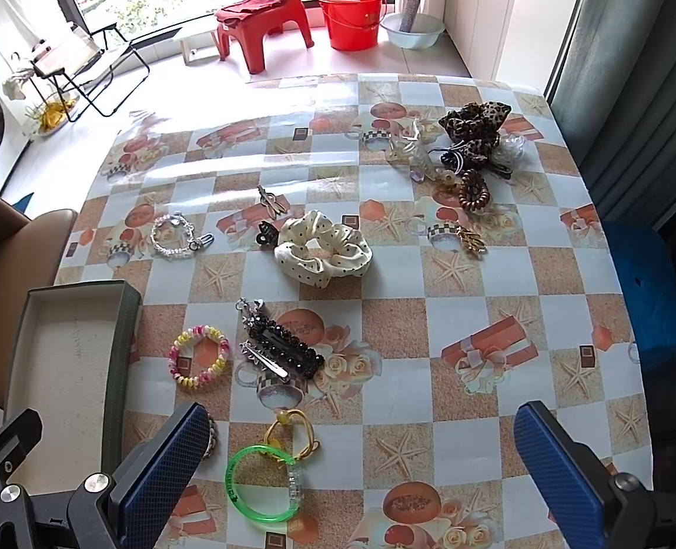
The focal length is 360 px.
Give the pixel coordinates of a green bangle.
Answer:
(260, 482)

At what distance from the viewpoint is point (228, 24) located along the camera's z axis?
4.445ft

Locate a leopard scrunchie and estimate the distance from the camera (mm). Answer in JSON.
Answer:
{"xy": [472, 128], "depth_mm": 429}

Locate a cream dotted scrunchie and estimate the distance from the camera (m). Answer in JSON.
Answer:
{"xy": [322, 248], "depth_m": 0.402}

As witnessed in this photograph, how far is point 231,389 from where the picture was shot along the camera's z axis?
34.1cm

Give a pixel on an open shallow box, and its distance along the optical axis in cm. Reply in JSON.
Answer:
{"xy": [70, 365], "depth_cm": 35.9}

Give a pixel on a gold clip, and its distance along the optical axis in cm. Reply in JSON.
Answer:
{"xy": [469, 240], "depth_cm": 39.4}

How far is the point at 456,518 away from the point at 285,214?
380 millimetres

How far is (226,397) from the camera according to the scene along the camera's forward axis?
0.338 m

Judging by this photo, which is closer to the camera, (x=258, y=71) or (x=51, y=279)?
(x=51, y=279)

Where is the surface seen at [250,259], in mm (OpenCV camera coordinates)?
(-101, -18, 409)

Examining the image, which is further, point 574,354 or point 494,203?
point 494,203

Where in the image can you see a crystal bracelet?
(174,237)

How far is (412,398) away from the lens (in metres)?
0.323

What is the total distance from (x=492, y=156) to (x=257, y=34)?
1494 millimetres

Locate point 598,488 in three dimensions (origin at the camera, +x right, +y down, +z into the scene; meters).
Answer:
(0.059, 0.047, 0.055)

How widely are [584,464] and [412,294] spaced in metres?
0.309

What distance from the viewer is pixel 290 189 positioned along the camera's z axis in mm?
452

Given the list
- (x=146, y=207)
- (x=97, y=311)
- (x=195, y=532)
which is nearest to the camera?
(x=195, y=532)

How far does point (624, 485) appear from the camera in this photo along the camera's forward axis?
53mm

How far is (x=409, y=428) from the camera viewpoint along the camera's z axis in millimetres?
310

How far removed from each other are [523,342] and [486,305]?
0.185ft

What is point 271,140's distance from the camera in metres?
0.497
